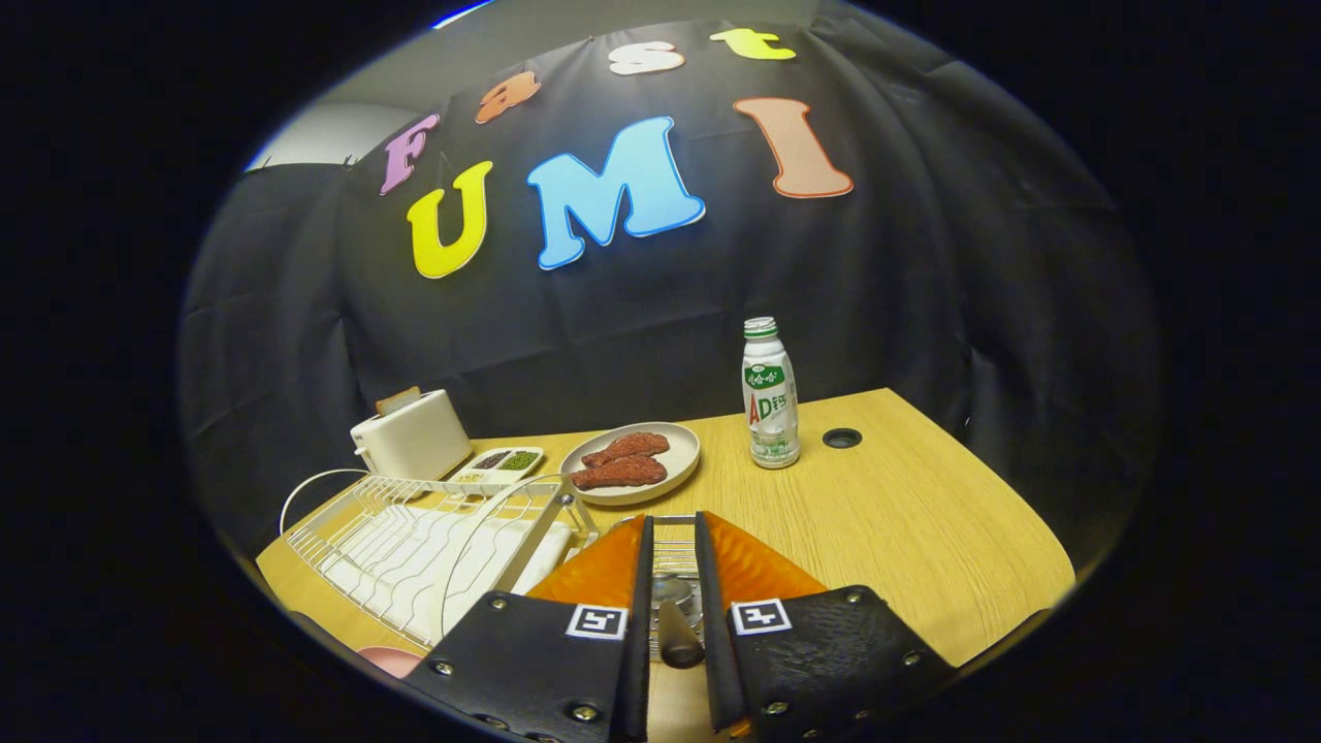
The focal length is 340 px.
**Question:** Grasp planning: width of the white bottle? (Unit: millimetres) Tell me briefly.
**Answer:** It measures about 59 mm.

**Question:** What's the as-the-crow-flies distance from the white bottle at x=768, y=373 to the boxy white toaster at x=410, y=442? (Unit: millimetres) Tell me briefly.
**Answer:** About 577 mm, straight-line.

